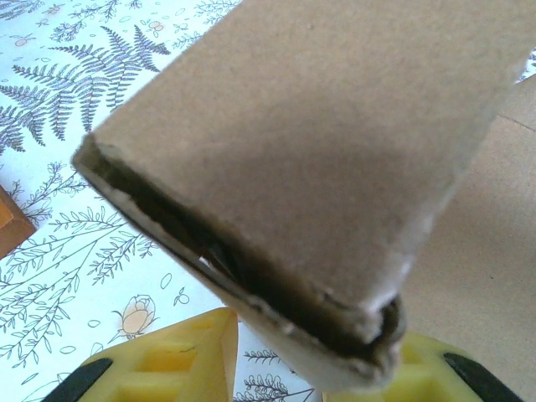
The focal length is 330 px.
[request] Give me the side offset to the wooden block located at (15, 226), measured from the fingertips. Use m. A rough figure will do. Reply in plain English.
[reply] It's 0.14 m to the left.
[request] In the direction the gripper is pointing, how far off is the wooden block located at (15, 226)? Use m. A rough figure will do. Reply in plain English.
[reply] Around 0.08 m to go.
